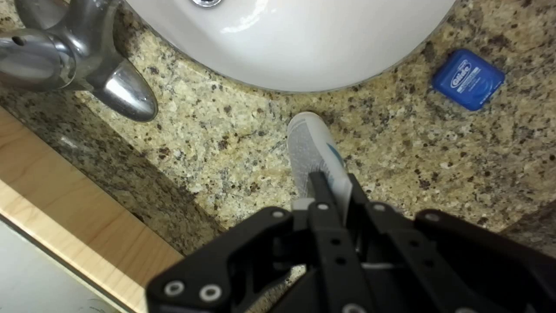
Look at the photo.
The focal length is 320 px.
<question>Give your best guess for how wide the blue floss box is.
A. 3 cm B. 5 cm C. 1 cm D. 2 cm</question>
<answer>B</answer>
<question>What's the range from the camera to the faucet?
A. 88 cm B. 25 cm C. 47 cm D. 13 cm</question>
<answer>B</answer>
